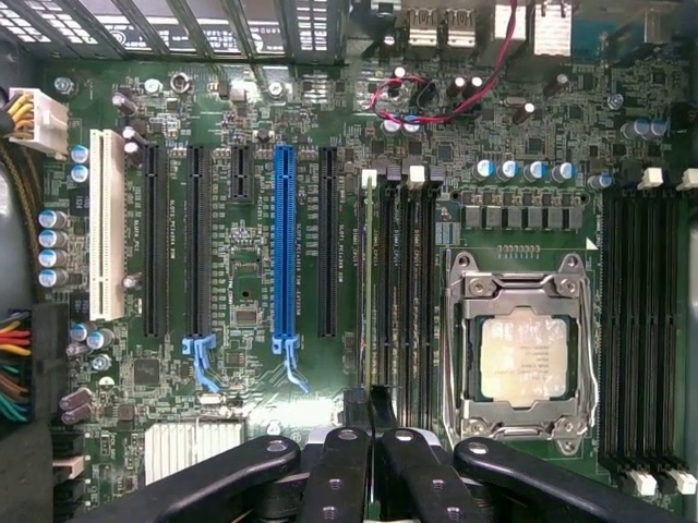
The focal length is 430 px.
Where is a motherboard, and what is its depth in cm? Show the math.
Pixel: (303, 247)
Endpoints: (44, 278), (685, 284)
Apparent size = sqrt((685 - 44)^2 + (284 - 278)^2) = 641 px
True size ≈ 31.5 cm
Distance = focal length * true size / apparent size = 430 * 31.5 / 641 = 21.1 cm
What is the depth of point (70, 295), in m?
0.202
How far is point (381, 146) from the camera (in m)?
0.211
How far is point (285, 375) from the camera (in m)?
0.210
